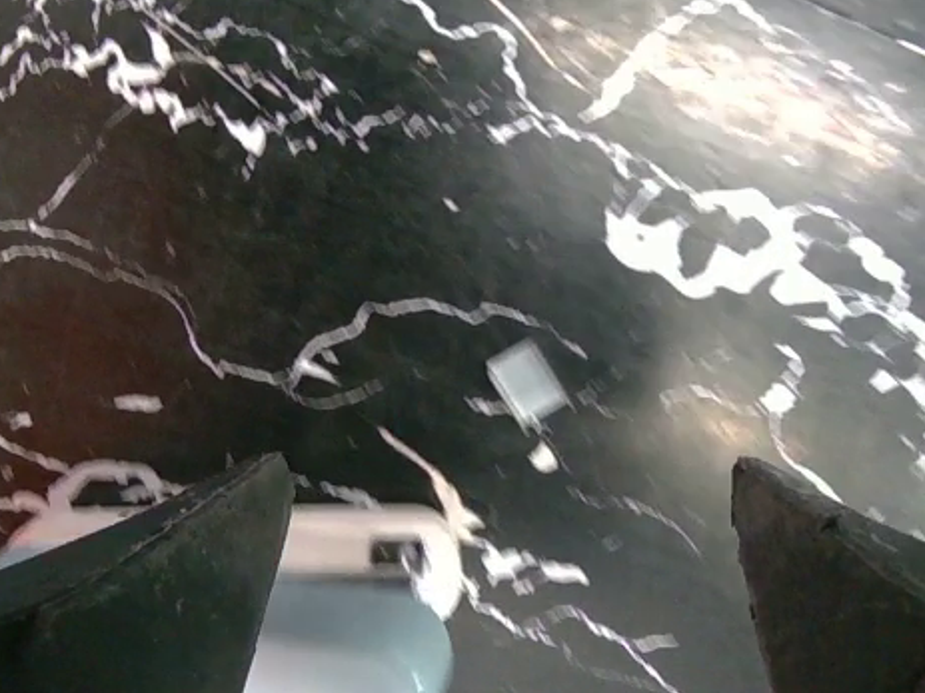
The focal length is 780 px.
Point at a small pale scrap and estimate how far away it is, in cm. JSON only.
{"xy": [524, 380], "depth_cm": 18.2}
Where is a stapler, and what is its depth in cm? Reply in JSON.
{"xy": [344, 616], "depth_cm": 14.9}
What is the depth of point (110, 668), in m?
0.084
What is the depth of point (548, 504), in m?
0.193
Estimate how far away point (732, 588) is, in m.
0.204
